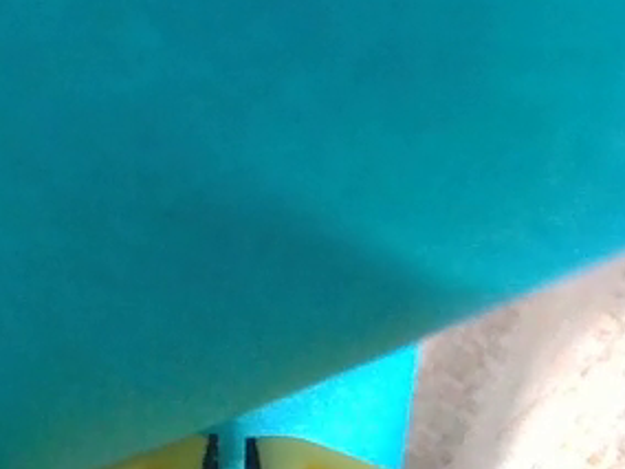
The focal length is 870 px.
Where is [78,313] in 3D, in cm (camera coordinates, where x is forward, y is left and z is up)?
(7.1, 1.9, -0.7)

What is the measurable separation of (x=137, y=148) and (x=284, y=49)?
17mm

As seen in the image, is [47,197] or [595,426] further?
[595,426]

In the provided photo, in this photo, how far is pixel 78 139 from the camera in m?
0.063

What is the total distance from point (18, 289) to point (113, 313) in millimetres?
11

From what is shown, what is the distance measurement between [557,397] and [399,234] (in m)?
0.140

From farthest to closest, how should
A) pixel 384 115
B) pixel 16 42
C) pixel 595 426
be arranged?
pixel 595 426 > pixel 384 115 > pixel 16 42

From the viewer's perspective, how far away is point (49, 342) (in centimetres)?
7.0

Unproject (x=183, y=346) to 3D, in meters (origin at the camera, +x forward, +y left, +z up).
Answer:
(0.083, 0.012, -0.011)

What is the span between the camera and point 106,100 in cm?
6.3

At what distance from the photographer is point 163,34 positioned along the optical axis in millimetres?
65

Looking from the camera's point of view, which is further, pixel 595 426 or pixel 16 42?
pixel 595 426

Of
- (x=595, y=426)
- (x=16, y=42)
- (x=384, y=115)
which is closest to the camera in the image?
(x=16, y=42)

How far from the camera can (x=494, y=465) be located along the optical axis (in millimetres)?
208

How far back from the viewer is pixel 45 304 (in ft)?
0.222

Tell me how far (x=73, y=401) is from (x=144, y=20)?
0.112ft

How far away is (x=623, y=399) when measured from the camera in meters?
0.313

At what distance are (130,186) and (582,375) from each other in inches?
7.74

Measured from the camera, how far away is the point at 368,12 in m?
0.082

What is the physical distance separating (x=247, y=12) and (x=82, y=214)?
0.070 ft

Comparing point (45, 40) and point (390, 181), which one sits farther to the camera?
point (390, 181)

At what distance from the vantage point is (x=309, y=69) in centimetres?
7.9

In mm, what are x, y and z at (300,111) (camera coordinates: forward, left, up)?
(81, 1, 12)
